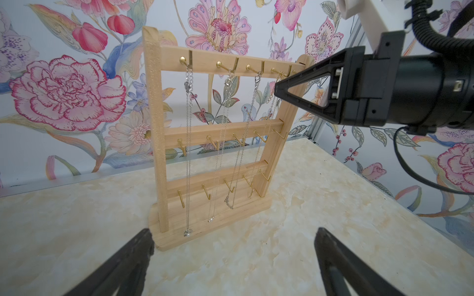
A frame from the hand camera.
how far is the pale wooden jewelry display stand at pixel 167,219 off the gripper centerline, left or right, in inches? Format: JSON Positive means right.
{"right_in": -4.2}
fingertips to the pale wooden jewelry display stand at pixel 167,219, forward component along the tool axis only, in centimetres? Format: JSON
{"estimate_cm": 12.2}
